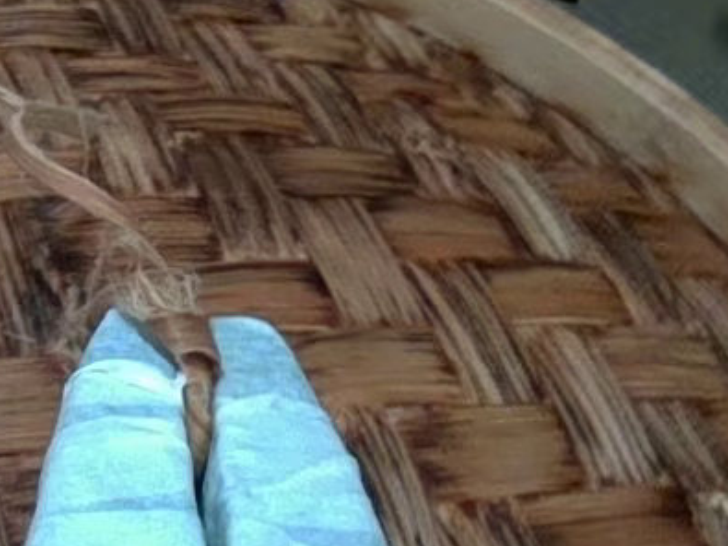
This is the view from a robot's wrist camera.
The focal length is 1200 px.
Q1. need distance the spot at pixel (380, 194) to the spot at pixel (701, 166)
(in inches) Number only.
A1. 1.9

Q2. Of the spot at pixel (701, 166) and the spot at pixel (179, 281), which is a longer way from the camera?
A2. spot at pixel (701, 166)

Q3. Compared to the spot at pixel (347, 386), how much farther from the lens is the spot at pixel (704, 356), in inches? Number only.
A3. 0.9

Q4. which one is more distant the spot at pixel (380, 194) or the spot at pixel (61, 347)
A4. spot at pixel (380, 194)

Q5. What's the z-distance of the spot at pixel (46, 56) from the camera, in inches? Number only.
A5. 6.8

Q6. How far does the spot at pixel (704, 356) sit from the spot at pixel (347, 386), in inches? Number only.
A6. 2.0

